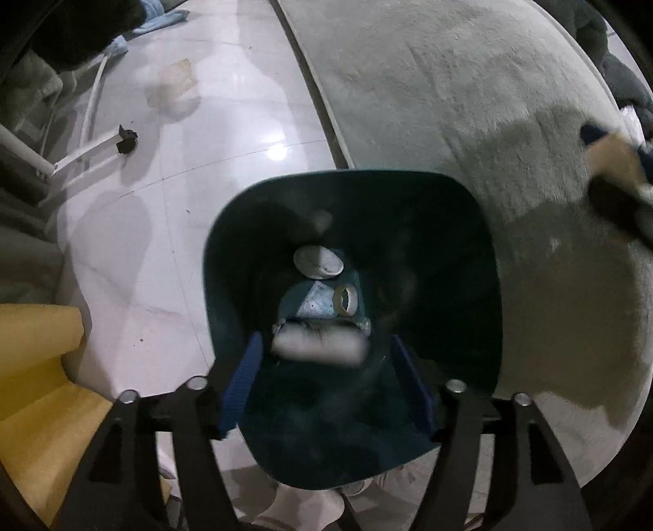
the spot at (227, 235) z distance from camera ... 15.0 cm.
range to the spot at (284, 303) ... 39.9 cm.
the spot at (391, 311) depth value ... 36.2 cm.
